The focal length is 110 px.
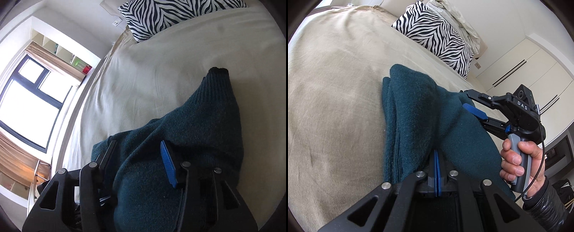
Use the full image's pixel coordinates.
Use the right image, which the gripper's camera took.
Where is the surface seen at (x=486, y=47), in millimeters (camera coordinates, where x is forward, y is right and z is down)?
(1586, 1086, -1498)

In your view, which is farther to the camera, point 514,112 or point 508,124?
point 508,124

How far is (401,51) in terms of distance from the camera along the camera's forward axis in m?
0.23

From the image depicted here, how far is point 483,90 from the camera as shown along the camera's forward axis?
112.1 centimetres

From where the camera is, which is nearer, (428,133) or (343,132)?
(343,132)

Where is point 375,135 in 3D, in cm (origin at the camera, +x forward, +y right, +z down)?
(8.9, -5.0, 1.1)

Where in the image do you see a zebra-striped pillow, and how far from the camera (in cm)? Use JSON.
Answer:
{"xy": [436, 34], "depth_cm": 46.3}

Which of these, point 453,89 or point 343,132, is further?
point 453,89

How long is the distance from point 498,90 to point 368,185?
244.5 centimetres

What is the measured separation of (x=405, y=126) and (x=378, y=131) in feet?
0.08

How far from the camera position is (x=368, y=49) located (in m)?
0.14

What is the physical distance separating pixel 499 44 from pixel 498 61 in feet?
1.52

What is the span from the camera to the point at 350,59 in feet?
0.34

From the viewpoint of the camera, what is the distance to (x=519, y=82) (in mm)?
1546

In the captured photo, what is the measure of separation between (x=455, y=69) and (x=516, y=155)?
2.076 feet

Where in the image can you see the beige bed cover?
(332, 89)

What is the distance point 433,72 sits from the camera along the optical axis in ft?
0.91

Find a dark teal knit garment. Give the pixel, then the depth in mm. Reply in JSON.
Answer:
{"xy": [413, 107], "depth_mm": 105}

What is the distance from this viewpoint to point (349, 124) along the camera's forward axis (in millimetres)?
74

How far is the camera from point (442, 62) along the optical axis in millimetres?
481
